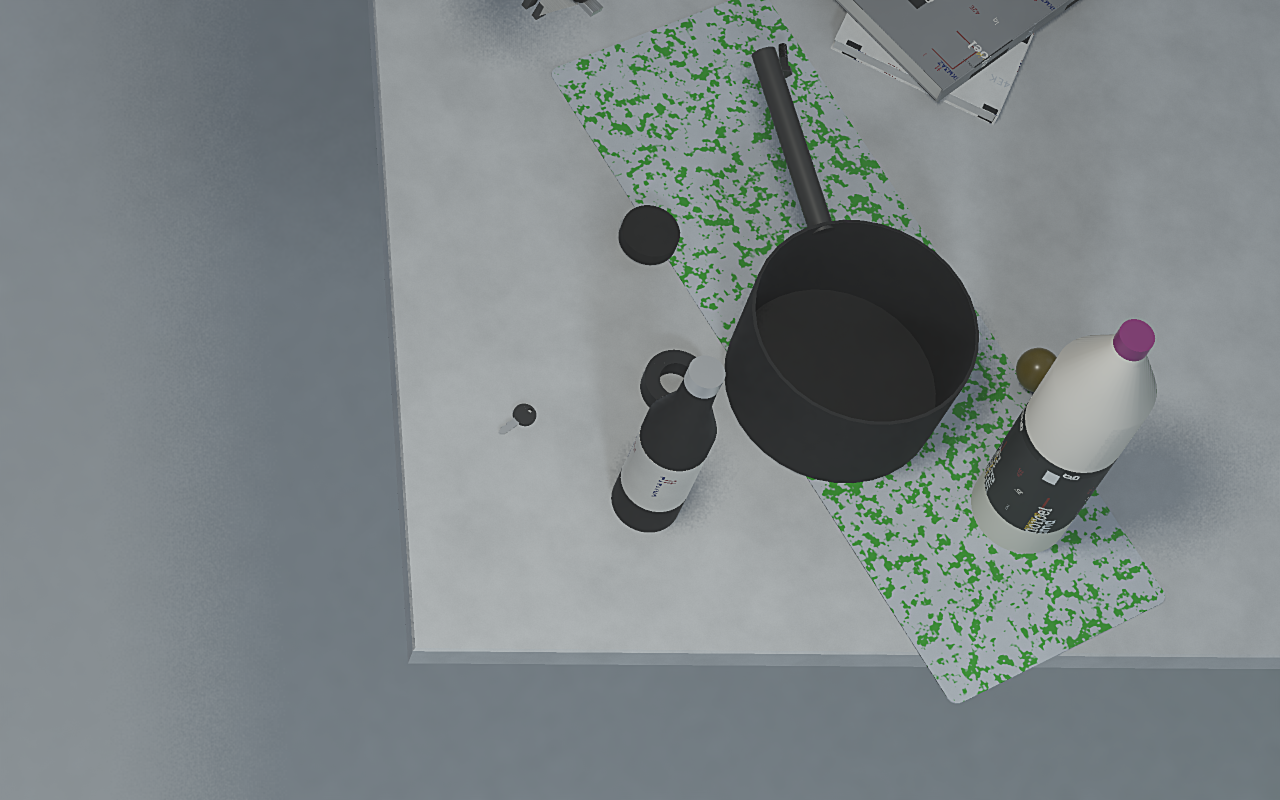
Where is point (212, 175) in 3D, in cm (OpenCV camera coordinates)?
(-49.8, -26.2, 413.8)

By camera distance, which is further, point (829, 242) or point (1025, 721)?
point (1025, 721)

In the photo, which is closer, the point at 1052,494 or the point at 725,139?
the point at 1052,494

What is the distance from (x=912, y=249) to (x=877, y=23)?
290mm

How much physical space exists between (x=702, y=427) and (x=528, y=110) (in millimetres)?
448

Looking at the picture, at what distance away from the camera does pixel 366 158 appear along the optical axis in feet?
13.76

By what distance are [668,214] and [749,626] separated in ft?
1.29

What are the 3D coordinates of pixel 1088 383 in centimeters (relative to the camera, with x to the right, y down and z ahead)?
(36.2, -1.3, 286.1)

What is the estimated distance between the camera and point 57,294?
4020 mm

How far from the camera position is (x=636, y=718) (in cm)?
392.3

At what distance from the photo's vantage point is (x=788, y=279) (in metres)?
3.12

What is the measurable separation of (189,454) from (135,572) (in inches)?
6.27

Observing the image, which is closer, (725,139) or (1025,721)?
(725,139)

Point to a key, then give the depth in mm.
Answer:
(520,418), 3030 mm

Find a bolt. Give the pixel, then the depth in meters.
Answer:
(784, 60), 3.258 meters

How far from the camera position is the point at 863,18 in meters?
3.28

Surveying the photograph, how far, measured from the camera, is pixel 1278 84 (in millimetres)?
3382

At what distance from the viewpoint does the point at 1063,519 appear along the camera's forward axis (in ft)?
9.92

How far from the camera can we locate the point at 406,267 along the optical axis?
3081 mm
